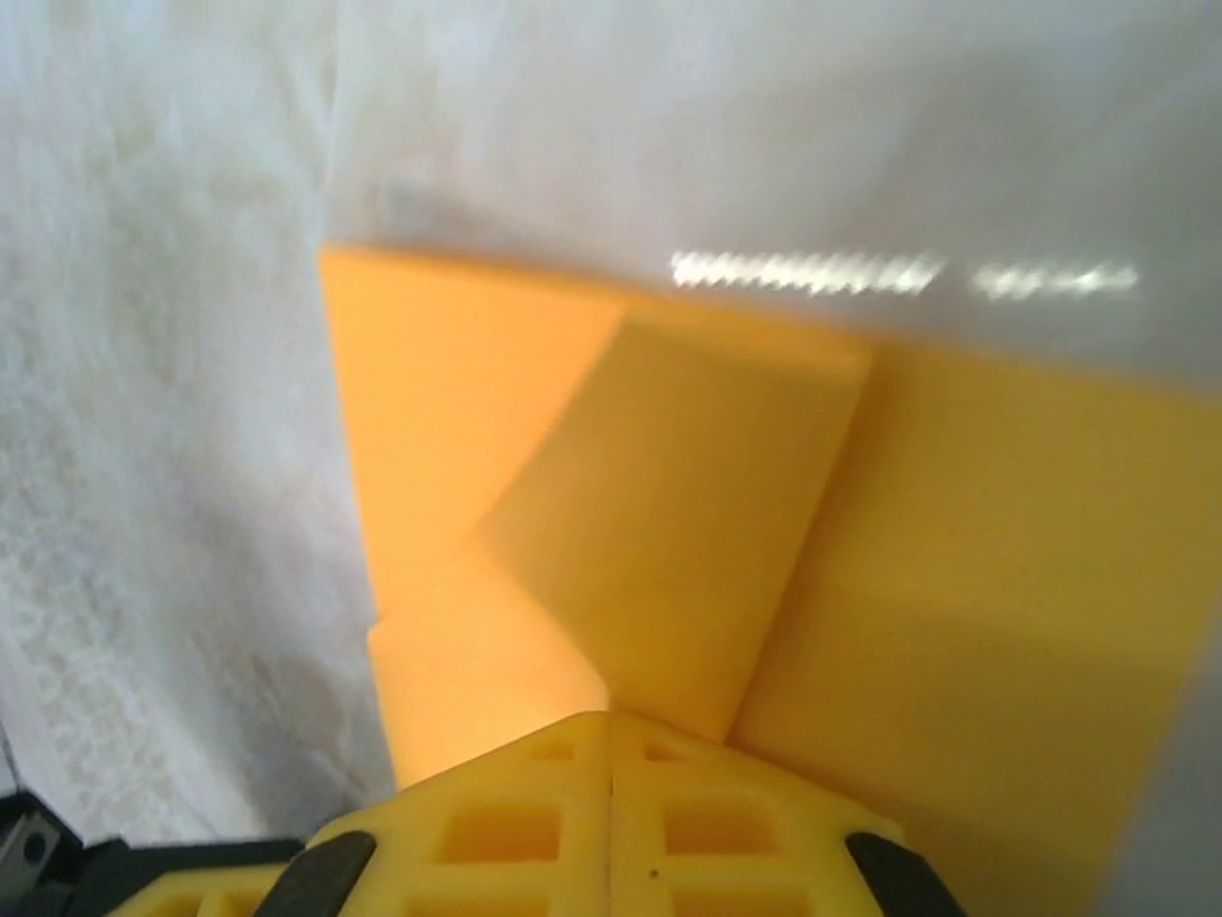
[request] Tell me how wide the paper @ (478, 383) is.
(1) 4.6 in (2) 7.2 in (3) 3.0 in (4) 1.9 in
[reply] 4
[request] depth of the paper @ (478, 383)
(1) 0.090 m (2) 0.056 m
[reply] 1
